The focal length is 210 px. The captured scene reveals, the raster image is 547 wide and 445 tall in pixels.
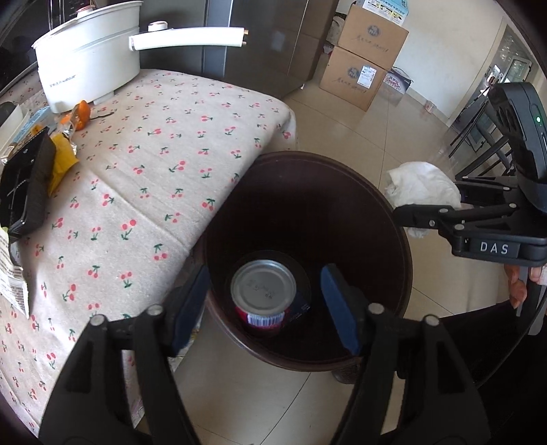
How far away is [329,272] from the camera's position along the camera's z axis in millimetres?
99

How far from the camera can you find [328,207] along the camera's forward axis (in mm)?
325

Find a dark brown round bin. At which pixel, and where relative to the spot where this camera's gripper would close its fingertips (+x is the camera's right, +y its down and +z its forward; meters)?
(308, 164), offset (0.060, -0.103, 0.145)

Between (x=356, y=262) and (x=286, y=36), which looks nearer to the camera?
(x=356, y=262)

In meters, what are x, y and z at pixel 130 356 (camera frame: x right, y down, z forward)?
(-0.096, 0.101, 0.102)

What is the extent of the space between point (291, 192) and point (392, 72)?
2238mm

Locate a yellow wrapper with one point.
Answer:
(62, 161)

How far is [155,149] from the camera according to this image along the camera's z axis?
0.20 meters

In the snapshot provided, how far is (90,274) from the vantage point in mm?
115

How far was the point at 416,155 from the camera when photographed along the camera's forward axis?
3.055ft

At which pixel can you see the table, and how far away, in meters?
(154,154), 0.190 meters

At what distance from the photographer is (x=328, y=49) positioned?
157.8 cm

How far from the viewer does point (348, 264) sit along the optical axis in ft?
1.11

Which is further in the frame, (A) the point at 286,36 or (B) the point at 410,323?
(A) the point at 286,36

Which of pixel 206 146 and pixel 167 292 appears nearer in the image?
pixel 167 292

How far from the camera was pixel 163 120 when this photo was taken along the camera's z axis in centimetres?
22.5

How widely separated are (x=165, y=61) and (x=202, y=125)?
424 millimetres

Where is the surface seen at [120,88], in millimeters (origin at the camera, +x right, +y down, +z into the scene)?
(-270, -239, 272)

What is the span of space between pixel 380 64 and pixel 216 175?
118.1cm

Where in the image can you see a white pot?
(89, 62)

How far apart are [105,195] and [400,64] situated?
9.090ft

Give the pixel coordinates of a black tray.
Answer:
(24,192)

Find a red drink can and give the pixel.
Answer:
[263, 291]
